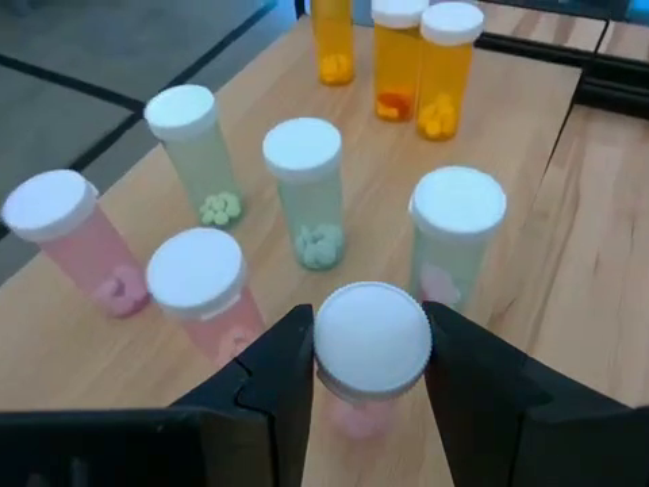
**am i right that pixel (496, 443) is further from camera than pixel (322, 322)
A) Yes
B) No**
B

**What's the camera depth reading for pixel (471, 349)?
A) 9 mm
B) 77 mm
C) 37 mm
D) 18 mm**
B

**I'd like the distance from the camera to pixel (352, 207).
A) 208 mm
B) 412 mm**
A

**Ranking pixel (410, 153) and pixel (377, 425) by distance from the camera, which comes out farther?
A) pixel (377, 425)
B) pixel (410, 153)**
B

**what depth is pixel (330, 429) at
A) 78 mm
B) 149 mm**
B

